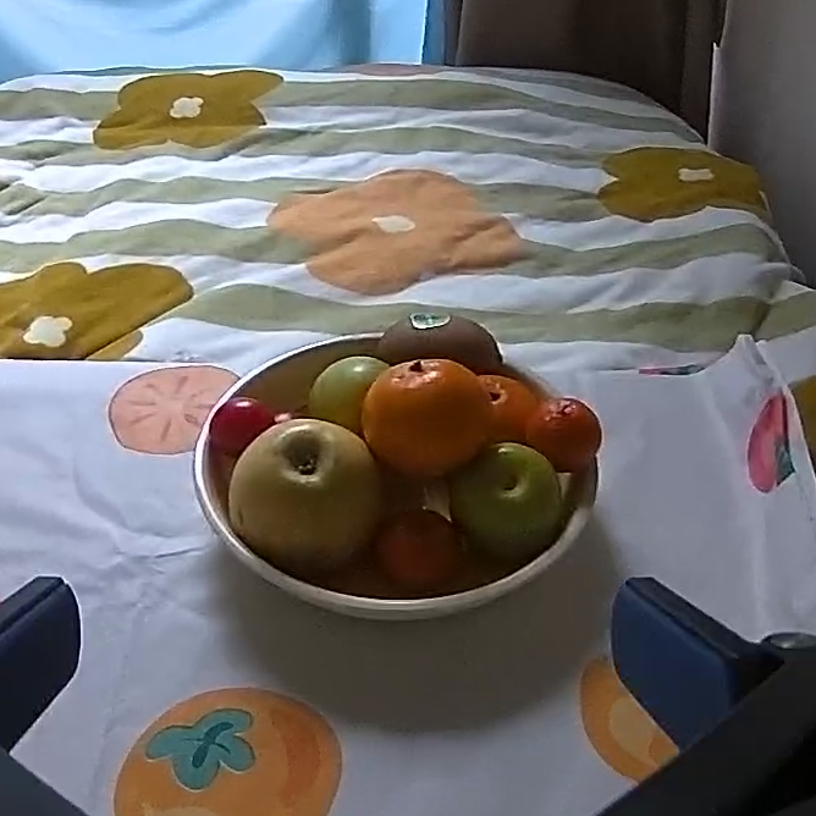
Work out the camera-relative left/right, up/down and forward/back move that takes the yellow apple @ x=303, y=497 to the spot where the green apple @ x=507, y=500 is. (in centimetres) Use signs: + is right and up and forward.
(9.0, -0.3, 0.8)
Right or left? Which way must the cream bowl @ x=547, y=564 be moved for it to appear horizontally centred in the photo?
left
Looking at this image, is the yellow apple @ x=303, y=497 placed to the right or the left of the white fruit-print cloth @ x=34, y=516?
right
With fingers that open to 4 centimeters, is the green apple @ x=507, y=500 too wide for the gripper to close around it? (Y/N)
Y
